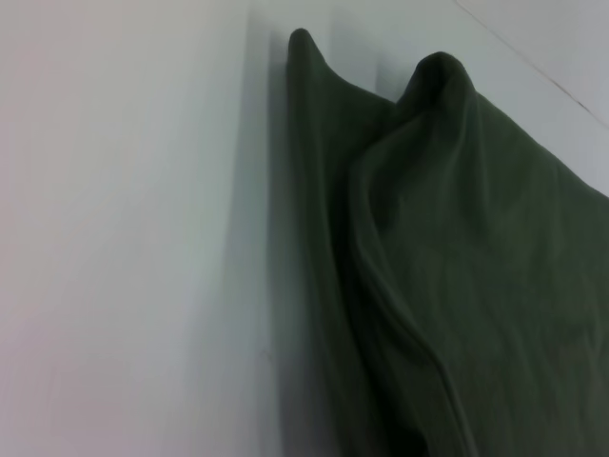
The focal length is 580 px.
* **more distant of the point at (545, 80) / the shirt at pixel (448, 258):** The point at (545, 80)
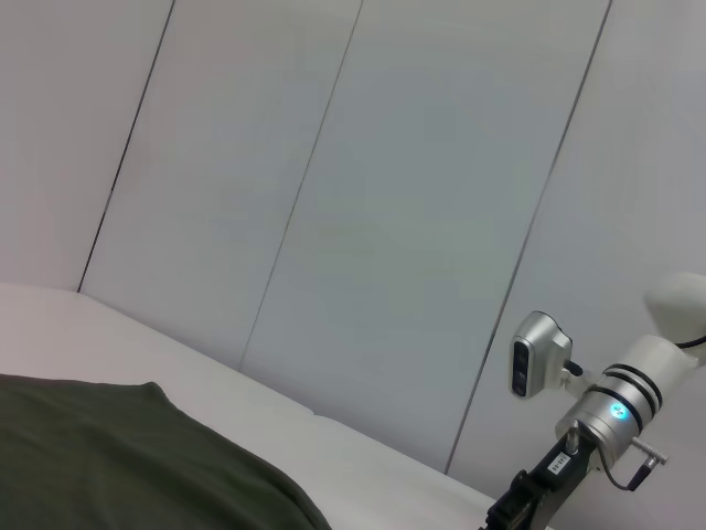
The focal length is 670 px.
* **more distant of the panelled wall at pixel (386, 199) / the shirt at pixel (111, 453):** The panelled wall
